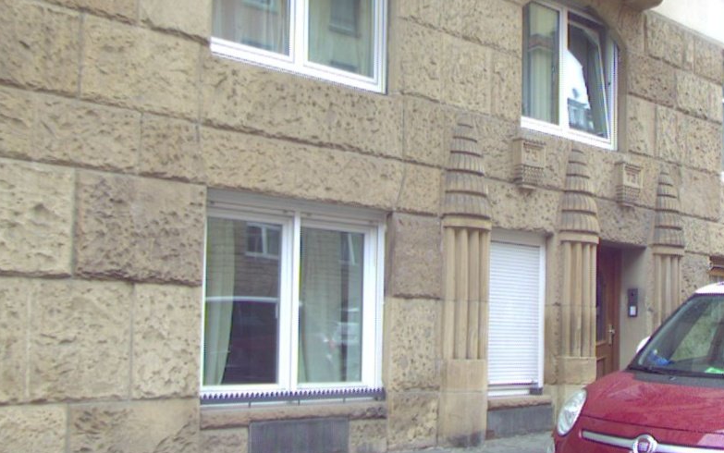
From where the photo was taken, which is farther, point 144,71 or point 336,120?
point 336,120

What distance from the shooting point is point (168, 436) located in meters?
6.88

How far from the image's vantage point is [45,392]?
6261 millimetres

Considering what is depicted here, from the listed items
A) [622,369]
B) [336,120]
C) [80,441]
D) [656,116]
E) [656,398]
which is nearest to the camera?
[656,398]

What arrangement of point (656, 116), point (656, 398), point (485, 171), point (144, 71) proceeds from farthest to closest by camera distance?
point (656, 116) > point (485, 171) > point (144, 71) > point (656, 398)

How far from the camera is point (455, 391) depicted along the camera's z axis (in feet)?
28.7

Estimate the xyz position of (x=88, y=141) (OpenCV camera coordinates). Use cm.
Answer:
(-196, -57, 660)

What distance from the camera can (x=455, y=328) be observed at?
8.85 metres

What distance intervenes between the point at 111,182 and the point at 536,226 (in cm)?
491

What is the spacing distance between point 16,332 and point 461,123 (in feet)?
15.7

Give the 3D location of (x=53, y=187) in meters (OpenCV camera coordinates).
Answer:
(-2.15, -0.26, 6.40)

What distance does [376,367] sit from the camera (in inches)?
335

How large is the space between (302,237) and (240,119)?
1.17 meters

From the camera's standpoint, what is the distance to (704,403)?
14.6ft

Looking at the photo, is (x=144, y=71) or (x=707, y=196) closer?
(x=144, y=71)

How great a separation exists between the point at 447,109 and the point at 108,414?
4.38 meters

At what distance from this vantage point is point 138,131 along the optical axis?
687 centimetres

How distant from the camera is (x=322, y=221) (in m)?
8.29

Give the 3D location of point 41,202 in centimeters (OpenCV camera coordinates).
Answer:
(-221, -16, 634)

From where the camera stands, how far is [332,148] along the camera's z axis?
26.4ft

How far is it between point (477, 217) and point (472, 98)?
119 centimetres

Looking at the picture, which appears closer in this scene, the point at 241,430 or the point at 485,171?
the point at 241,430

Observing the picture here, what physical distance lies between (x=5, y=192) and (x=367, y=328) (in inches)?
141
